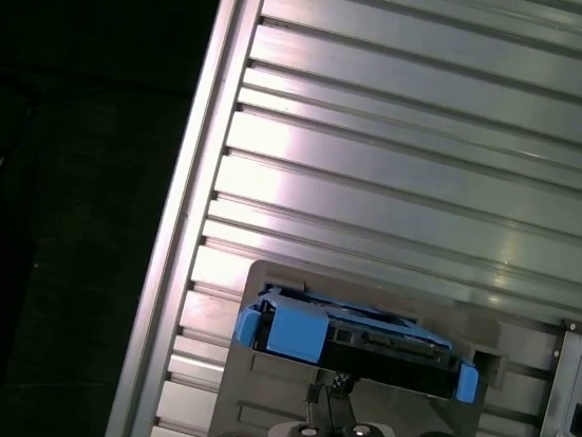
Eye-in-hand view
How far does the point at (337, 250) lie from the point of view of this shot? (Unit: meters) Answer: 0.359 meters.
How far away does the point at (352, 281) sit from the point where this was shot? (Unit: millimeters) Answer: 353 millimeters.
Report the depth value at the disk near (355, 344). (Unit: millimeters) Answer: 199 millimeters.
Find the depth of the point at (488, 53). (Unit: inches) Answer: 14.4 inches.
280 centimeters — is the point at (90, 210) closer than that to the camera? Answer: Yes.
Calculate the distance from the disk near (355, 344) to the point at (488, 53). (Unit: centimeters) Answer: 30.1 centimeters.
